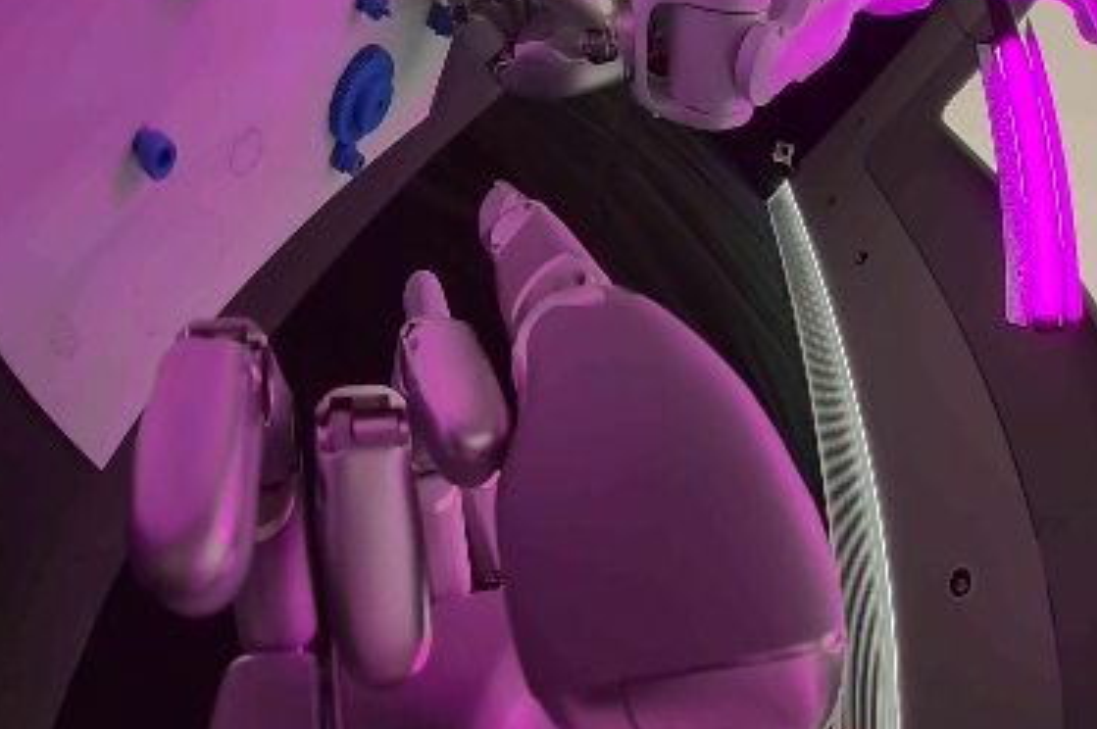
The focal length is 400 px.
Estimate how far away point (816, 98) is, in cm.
226.6
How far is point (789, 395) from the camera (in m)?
1.434
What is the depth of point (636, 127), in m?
1.722
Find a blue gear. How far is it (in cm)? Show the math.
Location: (360, 104)
Edges: (332, 160), (384, 51)
Span in the image = √((384 − 332)² + (160 − 51)²) = 121 px
Real span ≈ 7.4 cm
Distance = focal length × real span ÷ span in the image = 400 × 7.4 ÷ 121 = 24.5 cm
